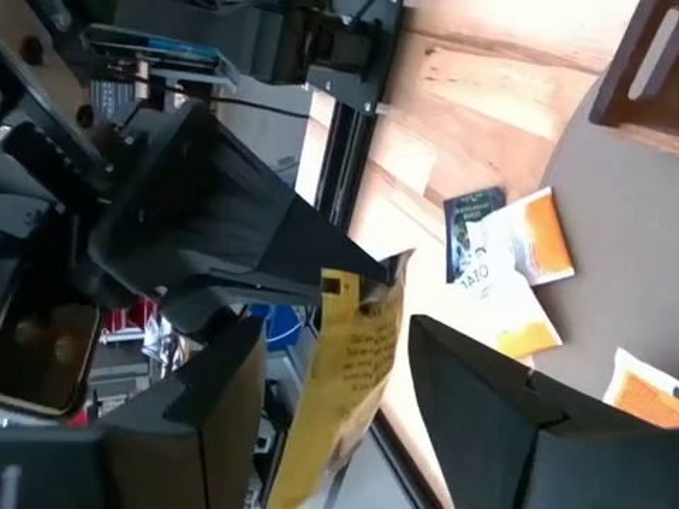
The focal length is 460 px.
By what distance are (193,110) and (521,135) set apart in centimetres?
29.4

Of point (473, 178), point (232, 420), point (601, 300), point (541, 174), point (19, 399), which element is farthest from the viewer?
point (473, 178)

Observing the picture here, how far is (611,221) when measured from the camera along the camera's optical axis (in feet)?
0.989

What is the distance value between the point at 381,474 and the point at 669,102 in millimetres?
453

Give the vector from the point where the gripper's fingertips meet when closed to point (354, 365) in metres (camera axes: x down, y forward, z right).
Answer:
(0.007, 0.002, 0.003)

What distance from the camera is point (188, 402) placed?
2.49 inches

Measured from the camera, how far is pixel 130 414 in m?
0.059

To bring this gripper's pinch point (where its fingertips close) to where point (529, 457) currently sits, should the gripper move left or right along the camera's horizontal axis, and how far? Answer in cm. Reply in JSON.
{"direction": "right", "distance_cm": 2.5}

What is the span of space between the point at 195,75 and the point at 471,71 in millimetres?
3663

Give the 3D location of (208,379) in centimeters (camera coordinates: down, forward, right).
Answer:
(2.0, 7.1, -2.1)

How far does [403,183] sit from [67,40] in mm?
401

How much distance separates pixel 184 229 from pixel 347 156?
1.436 feet

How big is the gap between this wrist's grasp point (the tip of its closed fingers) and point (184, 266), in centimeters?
5.7

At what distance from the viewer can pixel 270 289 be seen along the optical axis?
5.71 inches

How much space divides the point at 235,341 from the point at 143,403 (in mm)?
26

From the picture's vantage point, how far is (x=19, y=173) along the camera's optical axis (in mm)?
116

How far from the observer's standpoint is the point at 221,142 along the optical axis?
0.145 metres

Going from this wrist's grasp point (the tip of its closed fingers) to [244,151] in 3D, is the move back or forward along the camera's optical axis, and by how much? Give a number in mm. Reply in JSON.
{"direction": "forward", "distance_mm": 34}

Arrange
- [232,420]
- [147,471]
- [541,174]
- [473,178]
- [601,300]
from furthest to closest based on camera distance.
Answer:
[473,178] > [541,174] > [601,300] > [232,420] > [147,471]

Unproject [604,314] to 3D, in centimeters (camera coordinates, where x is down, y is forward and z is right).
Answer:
(3.8, 30.5, 16.8)

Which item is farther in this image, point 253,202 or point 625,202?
point 625,202

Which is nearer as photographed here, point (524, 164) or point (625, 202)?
point (625, 202)

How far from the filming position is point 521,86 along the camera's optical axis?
14.20 inches

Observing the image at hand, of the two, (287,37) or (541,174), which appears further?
(287,37)

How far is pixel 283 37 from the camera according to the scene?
1.405 ft

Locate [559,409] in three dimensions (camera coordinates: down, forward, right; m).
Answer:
(0.021, 0.064, 0.030)

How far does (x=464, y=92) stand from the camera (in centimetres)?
41.2
